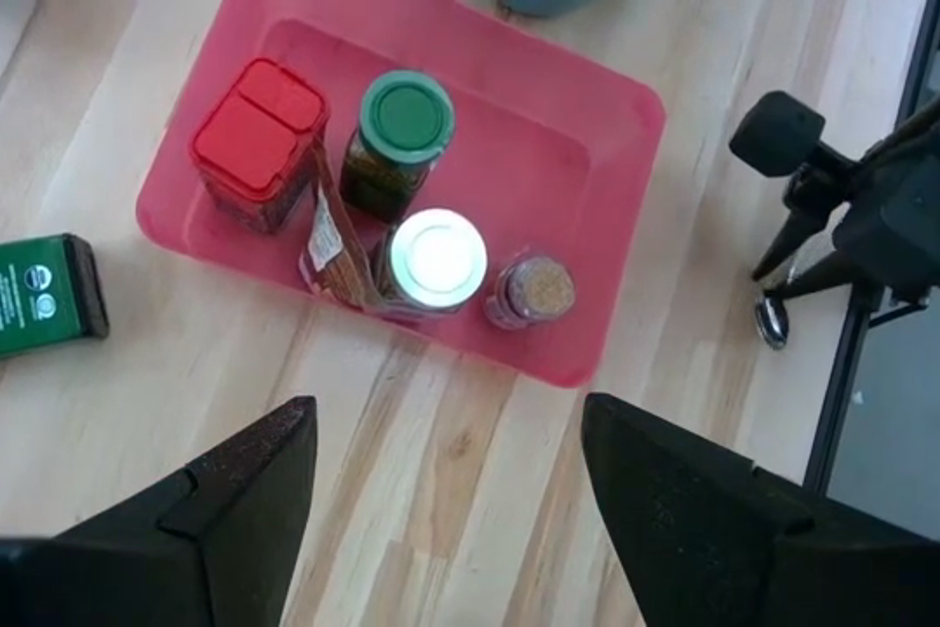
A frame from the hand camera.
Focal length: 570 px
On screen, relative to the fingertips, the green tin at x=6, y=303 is higher.
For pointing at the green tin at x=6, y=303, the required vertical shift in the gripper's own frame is down.
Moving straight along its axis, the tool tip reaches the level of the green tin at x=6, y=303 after 18 centimetres.
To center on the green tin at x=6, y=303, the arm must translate left.
